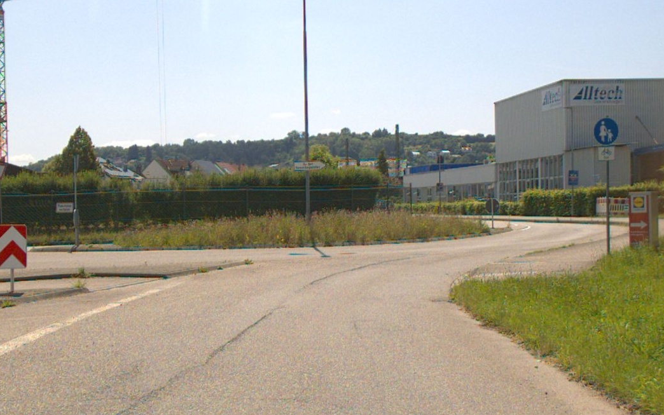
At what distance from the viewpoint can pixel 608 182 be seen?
69.0m

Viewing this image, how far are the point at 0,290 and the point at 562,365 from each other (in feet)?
44.6

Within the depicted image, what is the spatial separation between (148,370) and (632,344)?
15.6 feet

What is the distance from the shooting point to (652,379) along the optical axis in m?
8.02

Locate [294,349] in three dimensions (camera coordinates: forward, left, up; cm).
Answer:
(1159, 42, -153)

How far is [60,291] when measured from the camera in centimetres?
1900

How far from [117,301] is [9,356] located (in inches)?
273

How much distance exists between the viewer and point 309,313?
51.6 feet

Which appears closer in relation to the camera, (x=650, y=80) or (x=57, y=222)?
(x=57, y=222)

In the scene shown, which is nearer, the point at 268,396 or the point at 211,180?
the point at 268,396

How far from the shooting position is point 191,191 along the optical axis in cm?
4500

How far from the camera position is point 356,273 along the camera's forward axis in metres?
23.9

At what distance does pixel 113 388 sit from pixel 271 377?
1565mm

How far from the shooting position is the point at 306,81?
3677 centimetres

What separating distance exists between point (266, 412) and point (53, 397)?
6.23 ft

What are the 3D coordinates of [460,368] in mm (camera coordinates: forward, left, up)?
(10265, -1275, -1529)

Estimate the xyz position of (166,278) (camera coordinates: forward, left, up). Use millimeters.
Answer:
(22786, 3684, -1511)

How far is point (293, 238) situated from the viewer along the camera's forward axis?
115ft

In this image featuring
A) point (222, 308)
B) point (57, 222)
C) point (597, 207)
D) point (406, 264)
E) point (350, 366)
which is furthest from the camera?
point (597, 207)

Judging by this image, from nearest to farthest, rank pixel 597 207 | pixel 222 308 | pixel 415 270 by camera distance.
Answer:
1. pixel 222 308
2. pixel 415 270
3. pixel 597 207

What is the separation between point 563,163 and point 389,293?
186ft

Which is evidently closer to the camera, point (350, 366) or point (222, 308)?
point (350, 366)

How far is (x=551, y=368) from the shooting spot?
10.3 metres
